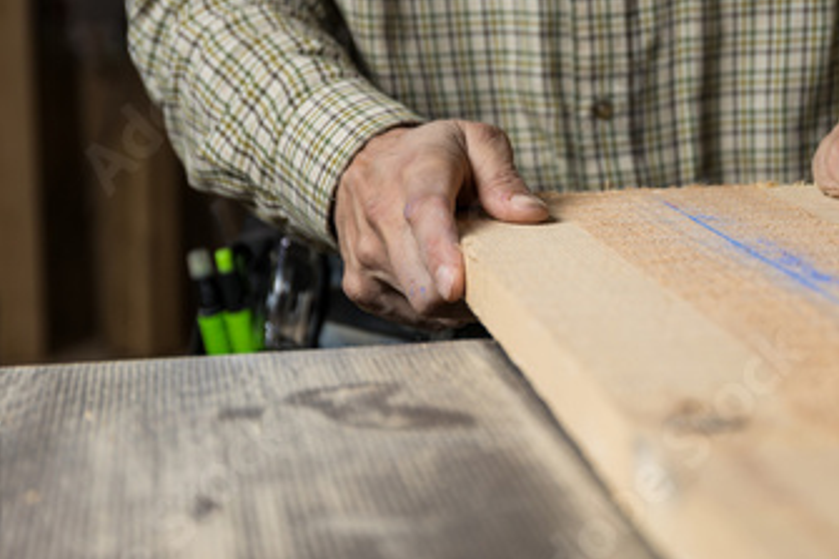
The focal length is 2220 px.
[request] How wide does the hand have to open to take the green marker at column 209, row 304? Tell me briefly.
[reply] That'd be about 0.5 inches.
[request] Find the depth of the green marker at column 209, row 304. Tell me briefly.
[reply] 47.0 inches or so.
